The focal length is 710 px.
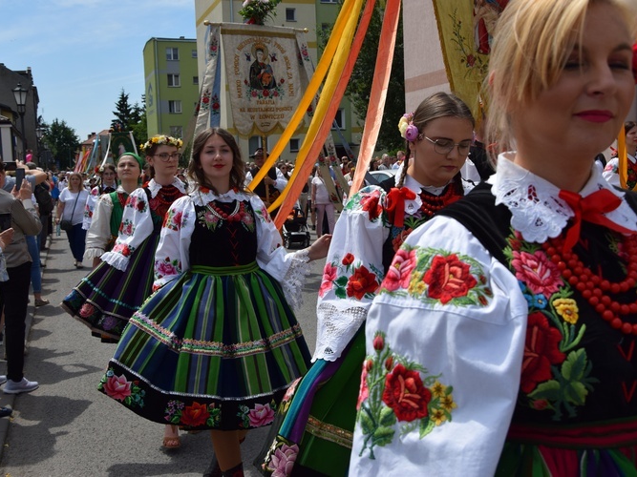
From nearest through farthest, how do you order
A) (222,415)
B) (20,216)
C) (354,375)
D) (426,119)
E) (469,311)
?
(469,311) → (354,375) → (426,119) → (222,415) → (20,216)

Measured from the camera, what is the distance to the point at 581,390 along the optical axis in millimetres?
1332

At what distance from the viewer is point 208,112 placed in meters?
7.66

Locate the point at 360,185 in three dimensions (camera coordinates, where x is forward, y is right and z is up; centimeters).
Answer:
(358, 21, 27)

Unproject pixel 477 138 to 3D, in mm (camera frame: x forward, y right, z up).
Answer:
(3984, 900, 563)

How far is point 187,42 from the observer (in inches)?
2236

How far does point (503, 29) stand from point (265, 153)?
849 cm

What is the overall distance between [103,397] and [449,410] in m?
4.89

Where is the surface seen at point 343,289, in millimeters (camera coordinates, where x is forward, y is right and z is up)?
(2930, 103, -212)

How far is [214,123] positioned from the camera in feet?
25.0

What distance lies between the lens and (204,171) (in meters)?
4.23

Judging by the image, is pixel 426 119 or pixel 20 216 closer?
pixel 426 119

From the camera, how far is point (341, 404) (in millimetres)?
2656

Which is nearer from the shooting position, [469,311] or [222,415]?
[469,311]

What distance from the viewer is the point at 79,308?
5243 mm

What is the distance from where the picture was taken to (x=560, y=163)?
147 centimetres

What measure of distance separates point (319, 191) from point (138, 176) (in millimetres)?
8320

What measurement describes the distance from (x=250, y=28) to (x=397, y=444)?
8426 millimetres

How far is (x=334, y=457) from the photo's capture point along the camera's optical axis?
257 centimetres

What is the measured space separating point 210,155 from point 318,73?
3.27ft

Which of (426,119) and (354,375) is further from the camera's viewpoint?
(426,119)

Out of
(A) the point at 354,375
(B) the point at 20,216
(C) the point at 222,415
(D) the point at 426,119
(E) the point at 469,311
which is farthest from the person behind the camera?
(B) the point at 20,216

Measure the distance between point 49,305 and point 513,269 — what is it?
29.9 ft
